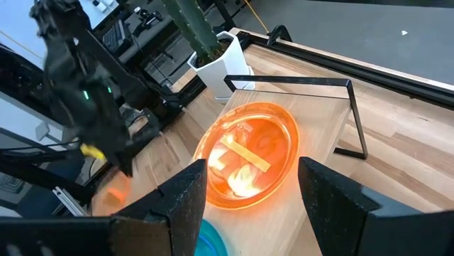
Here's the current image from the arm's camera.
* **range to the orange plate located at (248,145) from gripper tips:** 0.21 m.
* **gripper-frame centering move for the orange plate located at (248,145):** Right 0.01 m / down 0.08 m.
